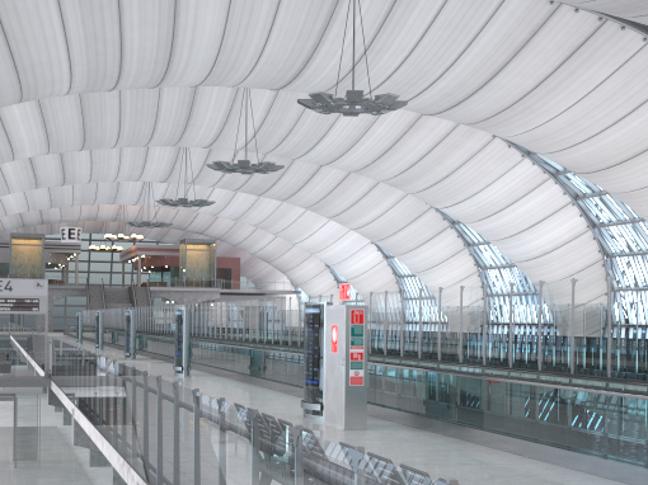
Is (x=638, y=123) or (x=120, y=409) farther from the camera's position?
(x=638, y=123)

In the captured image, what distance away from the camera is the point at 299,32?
147 feet

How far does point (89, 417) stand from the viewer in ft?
56.2

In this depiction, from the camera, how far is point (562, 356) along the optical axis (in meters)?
15.7

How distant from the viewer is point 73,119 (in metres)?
60.9

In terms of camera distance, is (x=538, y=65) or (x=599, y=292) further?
(x=538, y=65)

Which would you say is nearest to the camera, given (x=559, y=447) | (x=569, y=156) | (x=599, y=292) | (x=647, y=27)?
(x=559, y=447)

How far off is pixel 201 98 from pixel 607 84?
22898mm

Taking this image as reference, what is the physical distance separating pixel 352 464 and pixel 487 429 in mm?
10149

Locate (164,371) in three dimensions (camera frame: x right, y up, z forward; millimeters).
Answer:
(-4770, -3864, 33600)

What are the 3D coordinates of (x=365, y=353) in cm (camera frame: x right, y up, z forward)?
(60, -162, 1630)

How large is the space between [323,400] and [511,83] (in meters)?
33.0

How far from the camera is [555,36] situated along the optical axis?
150 ft

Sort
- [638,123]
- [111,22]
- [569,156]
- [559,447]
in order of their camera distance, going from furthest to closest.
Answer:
[569,156], [638,123], [111,22], [559,447]

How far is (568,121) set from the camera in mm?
50377

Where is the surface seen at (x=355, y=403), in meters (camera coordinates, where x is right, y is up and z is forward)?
(0.45, -2.33, 16.20)

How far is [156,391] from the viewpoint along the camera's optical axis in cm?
1017

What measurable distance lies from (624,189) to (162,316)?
75.5 feet

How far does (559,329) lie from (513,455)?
120 inches

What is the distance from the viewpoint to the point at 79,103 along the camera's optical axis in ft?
196

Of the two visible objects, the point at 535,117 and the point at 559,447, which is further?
the point at 535,117

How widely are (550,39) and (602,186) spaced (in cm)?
1226

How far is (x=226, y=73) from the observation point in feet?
157
